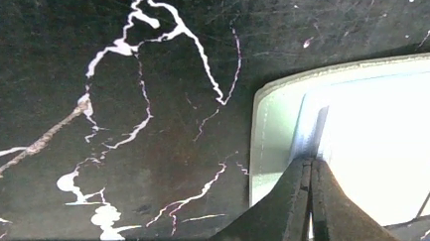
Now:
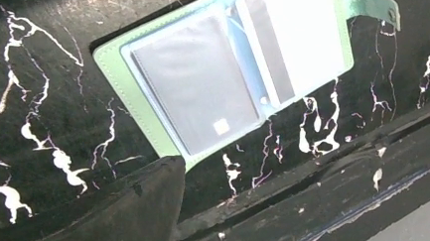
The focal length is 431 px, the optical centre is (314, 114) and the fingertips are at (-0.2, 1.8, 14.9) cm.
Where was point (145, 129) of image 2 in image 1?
[257, 188]
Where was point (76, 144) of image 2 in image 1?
[141, 200]
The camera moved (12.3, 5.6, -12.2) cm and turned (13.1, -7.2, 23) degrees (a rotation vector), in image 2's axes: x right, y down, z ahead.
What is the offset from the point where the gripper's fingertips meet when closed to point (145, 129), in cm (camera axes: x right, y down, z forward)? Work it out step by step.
In image 1: (257, 188)
Lens distortion: small
Corrected for the turn = (257, 188) rotated by (-13.1, 7.2, -23) degrees = (364, 299)
Disparity in x = 364 − 145 = 219 px
Pixels from centre = 364 − 314 = 50 px
Depth = (focal length × move right − pixels from centre × move ahead) ÷ disparity = (431 × 12.3 − 50 × (-12.2)) ÷ 219 = (5301.3 − (-610)) ÷ 219 = 5911.3 ÷ 219 = 27.0 cm
Right of the camera = (x − centre x) × depth ÷ focal length = (145 − 314) × 27.0 ÷ 431 = -10.6 cm
Down from the camera = (y − centre y) × depth ÷ focal length = (129 − 114) × 27.0 ÷ 431 = 0.9 cm
Offset = (right, down, depth) − fingertips = (-10.6, 0.9, 27.0) − (-0.2, 1.8, 14.9) = (-10.4, -0.9, 12.1) cm
Between the fingers? no
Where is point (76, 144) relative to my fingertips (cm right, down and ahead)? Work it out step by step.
In image 1: (141, 200)
Lens distortion: small
Corrected for the turn = (141, 200) rotated by (-13.1, 7.2, -23) degrees = (257, 357)
Disparity in y = 357 − 144 = 213 px
Pixels from centre = 357 − 114 = 243 px
Depth = (focal length × move down − pixels from centre × move ahead) ÷ disparity = (431 × 5.6 − 243 × (-12.2)) ÷ 213 = (2413.6 − (-2964.6)) ÷ 213 = 5378.2 ÷ 213 = 25.2 cm
Right of the camera ≈ -14.1 cm
Down from the camera ≈ 1.8 cm
Offset = (right, down, depth) − fingertips = (-14.1, 1.8, 25.2) − (-0.2, 1.8, 14.9) = (-13.9, 0.0, 10.3) cm
Between the fingers? no
